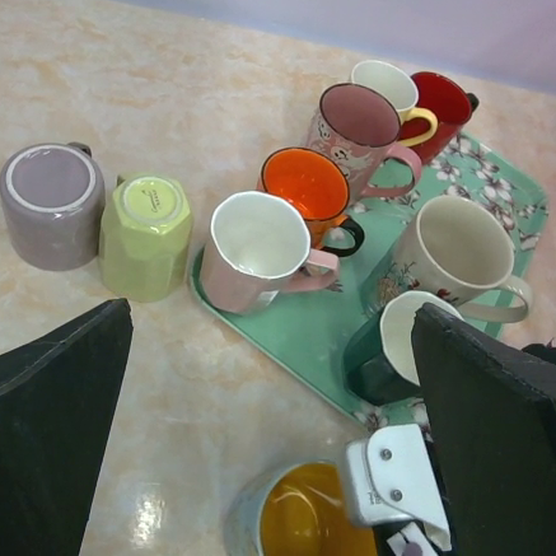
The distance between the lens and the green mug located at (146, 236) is three hundred ninety millimetres.
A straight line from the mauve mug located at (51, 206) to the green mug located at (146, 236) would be eighty-five millimetres long.
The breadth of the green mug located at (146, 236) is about seventy-three millimetres.
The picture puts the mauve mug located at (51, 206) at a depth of four hundred two millimetres.
